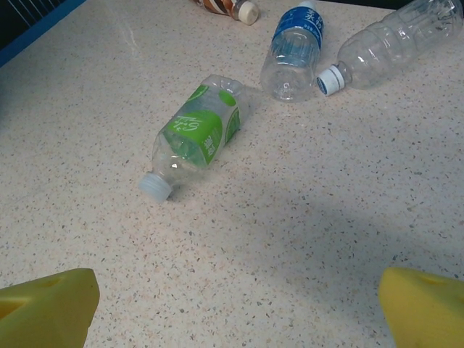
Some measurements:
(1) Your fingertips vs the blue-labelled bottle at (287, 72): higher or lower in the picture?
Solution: lower
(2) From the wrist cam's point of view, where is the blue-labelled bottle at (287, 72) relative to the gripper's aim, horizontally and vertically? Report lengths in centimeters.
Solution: 6.1 cm to the right, 3.5 cm up
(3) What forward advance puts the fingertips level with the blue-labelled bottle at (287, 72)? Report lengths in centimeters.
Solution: 28.3 cm
